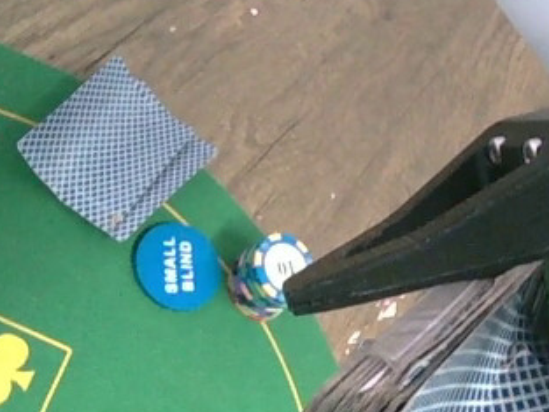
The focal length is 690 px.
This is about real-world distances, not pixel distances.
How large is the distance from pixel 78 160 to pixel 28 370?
0.109 metres

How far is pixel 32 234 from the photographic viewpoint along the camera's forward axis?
0.344 metres

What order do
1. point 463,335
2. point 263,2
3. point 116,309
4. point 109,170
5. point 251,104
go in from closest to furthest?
point 463,335, point 116,309, point 109,170, point 251,104, point 263,2

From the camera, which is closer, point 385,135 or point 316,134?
point 316,134

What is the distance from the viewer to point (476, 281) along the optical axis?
0.134m

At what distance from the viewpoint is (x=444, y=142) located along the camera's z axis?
55.9 cm

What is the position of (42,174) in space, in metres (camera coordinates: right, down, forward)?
(-0.111, -0.014, 0.351)

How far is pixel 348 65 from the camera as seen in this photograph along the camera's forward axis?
0.524 m

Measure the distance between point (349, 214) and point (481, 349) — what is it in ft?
1.130

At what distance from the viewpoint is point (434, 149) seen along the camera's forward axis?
1.800 feet

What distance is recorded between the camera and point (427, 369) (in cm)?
10.9

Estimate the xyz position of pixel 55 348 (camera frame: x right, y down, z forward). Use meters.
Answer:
(-0.102, 0.067, 0.330)

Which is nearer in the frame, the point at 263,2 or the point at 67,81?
the point at 67,81

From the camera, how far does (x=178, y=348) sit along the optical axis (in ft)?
1.192

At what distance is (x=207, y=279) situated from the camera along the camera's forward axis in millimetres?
384

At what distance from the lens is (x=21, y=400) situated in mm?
314

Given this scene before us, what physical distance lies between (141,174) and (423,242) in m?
0.265

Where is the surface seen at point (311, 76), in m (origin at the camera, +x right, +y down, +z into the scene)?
(0.027, -0.091, 0.497)

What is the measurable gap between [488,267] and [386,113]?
40.8cm

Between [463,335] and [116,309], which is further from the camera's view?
[116,309]

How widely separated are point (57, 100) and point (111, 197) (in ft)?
0.191

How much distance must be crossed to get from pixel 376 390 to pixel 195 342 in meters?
0.276

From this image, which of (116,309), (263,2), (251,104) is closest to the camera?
(116,309)
